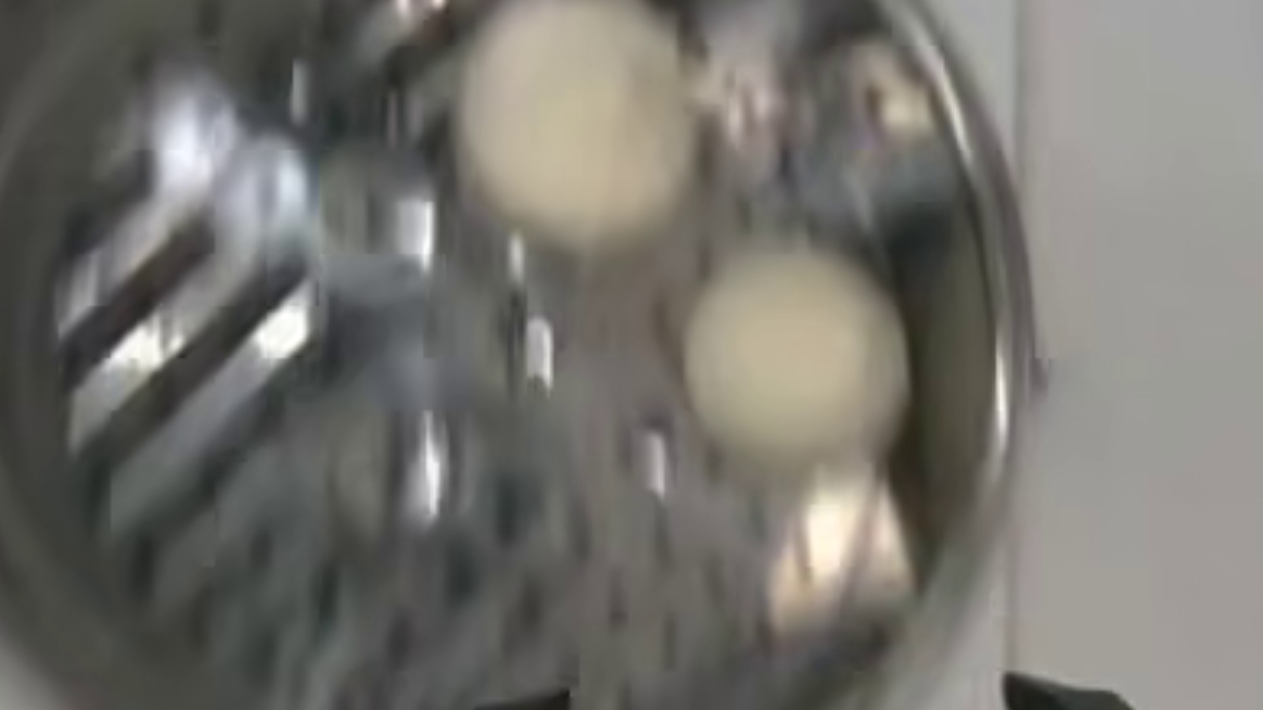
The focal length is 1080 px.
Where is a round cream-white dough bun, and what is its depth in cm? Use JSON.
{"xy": [581, 125], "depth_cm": 30.3}
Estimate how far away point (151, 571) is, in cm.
29.4
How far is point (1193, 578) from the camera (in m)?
0.622
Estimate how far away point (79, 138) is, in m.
0.295
